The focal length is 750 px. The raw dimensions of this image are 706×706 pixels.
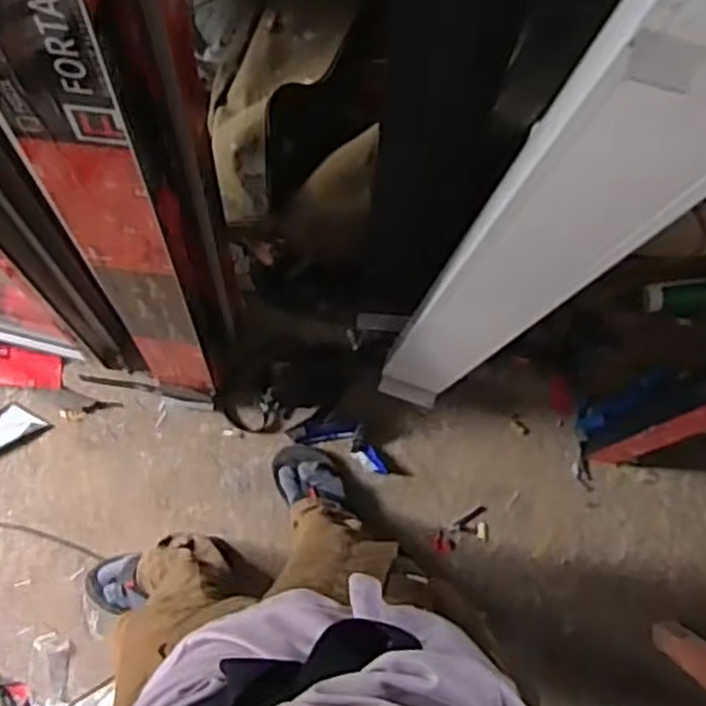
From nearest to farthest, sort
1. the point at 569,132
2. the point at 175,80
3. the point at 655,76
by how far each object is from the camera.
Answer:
the point at 655,76
the point at 569,132
the point at 175,80

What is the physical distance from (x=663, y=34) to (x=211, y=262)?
698 millimetres

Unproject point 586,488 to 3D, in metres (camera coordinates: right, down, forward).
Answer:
(0.396, 0.241, 1.393)

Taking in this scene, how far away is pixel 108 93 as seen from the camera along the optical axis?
52.5 cm

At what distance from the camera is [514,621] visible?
1.33 metres

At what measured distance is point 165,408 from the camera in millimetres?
1347

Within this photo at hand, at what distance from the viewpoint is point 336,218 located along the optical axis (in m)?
1.12

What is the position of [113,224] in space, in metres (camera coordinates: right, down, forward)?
(-0.242, -0.128, 0.727)

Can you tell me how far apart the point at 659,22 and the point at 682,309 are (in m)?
1.14

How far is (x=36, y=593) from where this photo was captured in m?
1.30

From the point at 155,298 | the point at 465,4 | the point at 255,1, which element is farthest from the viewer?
the point at 255,1

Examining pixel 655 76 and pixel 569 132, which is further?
pixel 569 132

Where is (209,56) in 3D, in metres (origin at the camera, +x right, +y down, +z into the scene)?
(-0.246, -0.494, 1.252)

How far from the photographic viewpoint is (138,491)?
1.34m

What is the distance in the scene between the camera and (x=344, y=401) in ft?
4.48

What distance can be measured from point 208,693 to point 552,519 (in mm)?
1069

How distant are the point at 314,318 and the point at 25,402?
1.842 feet

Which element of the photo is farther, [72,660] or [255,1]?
[72,660]

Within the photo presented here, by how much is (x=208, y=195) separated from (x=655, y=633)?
1.05 meters

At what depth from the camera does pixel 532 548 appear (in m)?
1.39

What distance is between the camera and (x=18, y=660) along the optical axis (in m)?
1.29

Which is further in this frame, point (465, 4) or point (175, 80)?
point (175, 80)

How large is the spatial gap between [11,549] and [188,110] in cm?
98.4
